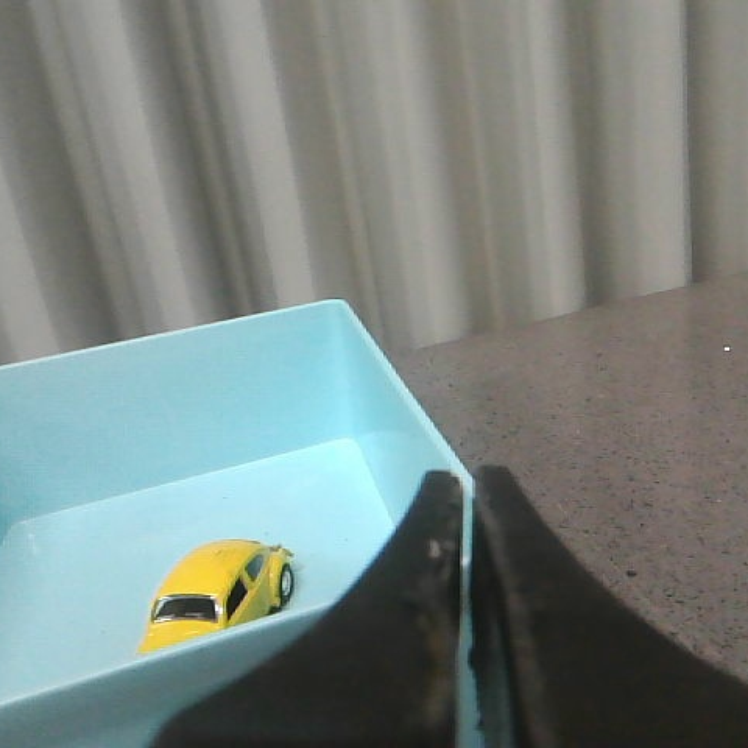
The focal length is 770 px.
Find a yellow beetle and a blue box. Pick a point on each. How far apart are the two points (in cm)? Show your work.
Yellow beetle: pixel (229, 583), depth ~ 33.6 cm
Blue box: pixel (270, 427), depth ~ 51.3 cm
Offset across the image ~ 5.5 cm
Depth offset = 51.3 - 33.6 = 17.7 cm
Distance = sqrt(offset across the image**2 + depth offset**2) = sqrt(5.5**2 + 17.7**2) = 18.5 cm
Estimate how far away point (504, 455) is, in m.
0.495
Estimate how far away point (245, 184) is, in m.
0.653
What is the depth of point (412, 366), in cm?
66.6
